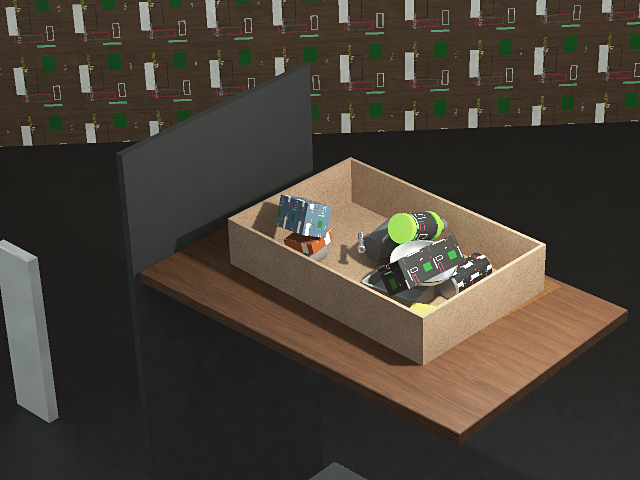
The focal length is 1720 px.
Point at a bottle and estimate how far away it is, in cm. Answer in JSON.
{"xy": [416, 226], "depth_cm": 380.3}
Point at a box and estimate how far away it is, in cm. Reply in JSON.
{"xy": [421, 265], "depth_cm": 363.5}
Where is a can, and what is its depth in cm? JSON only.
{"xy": [466, 275], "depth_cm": 378.4}
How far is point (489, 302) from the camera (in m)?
3.689
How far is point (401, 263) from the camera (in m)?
3.602
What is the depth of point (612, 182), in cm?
618.2
